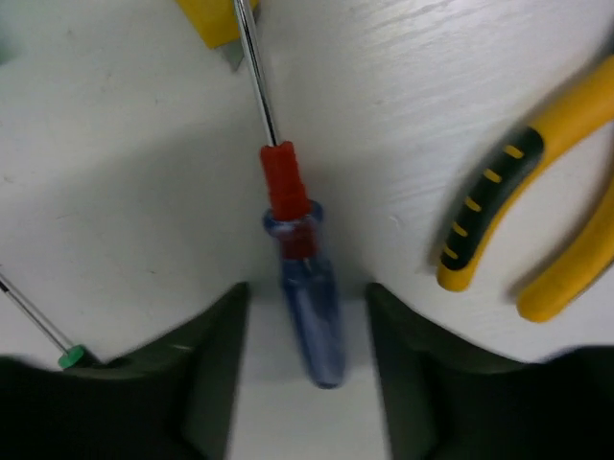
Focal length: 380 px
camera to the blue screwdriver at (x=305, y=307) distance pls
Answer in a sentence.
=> That's 5.3 inches.
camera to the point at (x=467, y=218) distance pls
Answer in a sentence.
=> That's 4.8 inches.
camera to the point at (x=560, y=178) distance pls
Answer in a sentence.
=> That's 5.0 inches.
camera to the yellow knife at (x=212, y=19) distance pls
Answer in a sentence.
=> That's 4.0 inches.
